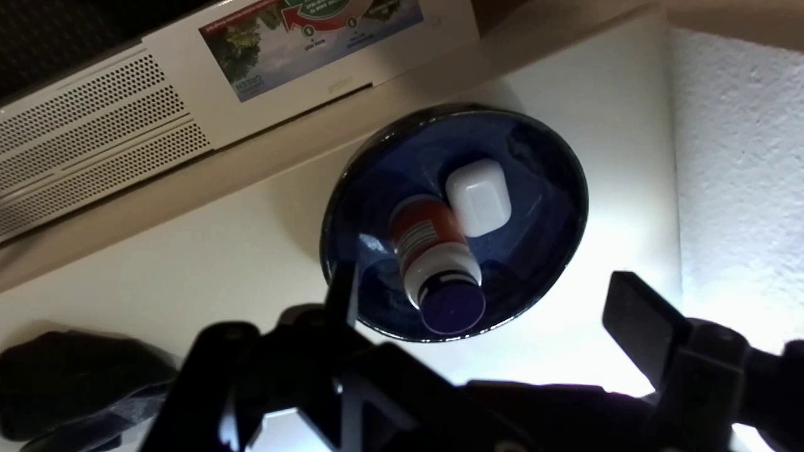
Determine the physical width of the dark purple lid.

39 millimeters

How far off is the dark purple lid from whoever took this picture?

276 millimeters

